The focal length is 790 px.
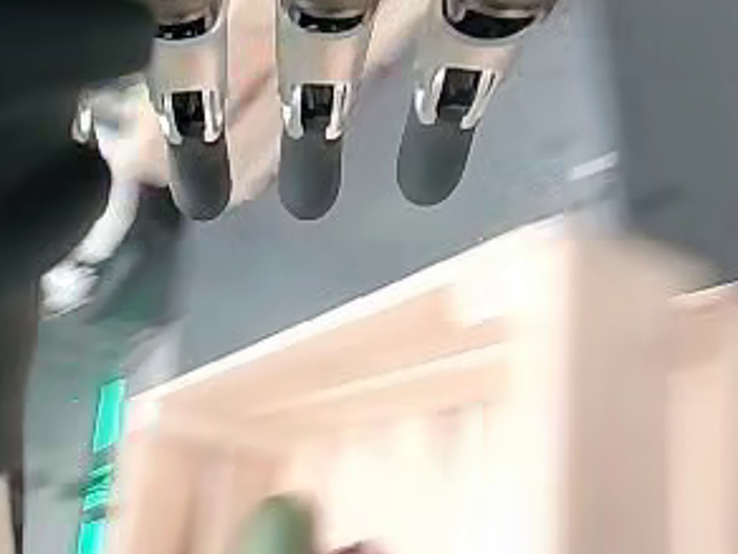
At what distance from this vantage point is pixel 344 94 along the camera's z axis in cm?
17.9

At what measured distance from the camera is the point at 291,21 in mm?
157

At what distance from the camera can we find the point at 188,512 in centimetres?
54.4

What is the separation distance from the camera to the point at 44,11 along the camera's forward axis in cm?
5.5

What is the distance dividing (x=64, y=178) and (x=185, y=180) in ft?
0.406

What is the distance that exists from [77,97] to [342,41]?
4.10 inches

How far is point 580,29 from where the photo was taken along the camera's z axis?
1.396ft

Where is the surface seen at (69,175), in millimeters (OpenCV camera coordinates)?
(-25, -9, 65)

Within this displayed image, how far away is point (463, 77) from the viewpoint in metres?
0.156

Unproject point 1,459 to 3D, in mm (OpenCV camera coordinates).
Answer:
(-36, 18, 72)

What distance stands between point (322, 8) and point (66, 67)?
0.097 metres

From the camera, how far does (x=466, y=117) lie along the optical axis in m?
0.170

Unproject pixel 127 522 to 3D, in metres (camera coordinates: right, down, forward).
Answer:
(-0.163, 0.168, 0.514)

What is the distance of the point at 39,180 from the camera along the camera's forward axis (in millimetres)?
62

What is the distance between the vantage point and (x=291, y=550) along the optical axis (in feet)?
1.664
